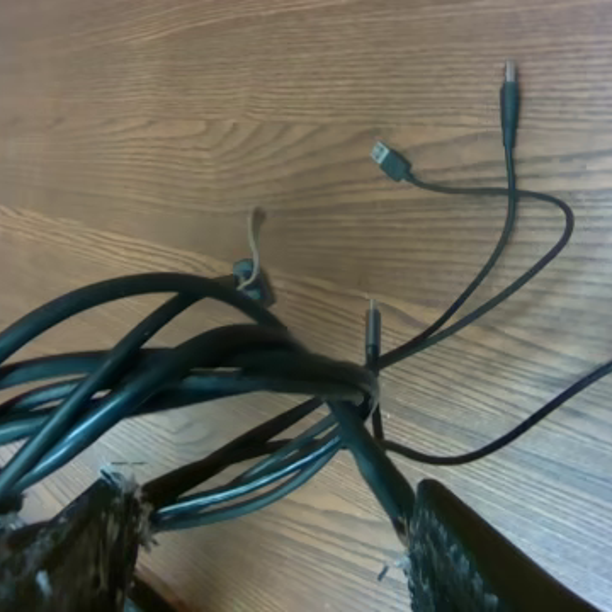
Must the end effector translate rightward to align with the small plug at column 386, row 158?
yes

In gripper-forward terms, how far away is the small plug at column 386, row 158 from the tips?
13.0 inches

